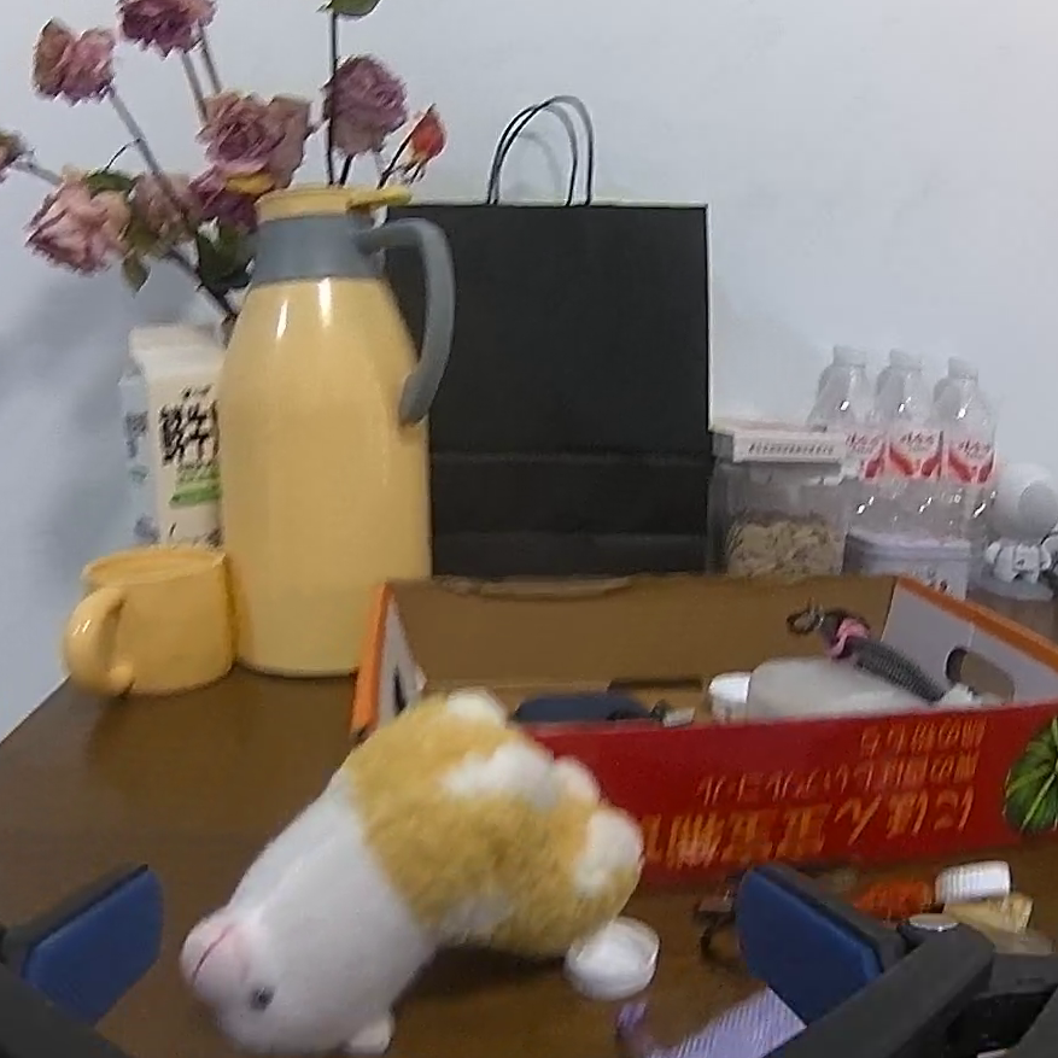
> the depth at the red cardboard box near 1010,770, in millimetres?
Roughly 315 mm from the viewpoint.
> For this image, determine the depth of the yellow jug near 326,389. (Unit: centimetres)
Maybe 52.5 cm.
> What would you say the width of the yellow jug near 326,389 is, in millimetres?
It measures about 130 mm.
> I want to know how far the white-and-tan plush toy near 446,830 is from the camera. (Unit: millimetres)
Somewhere near 219 mm.
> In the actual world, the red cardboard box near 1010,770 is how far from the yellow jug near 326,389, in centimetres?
My estimate is 42.2 cm.
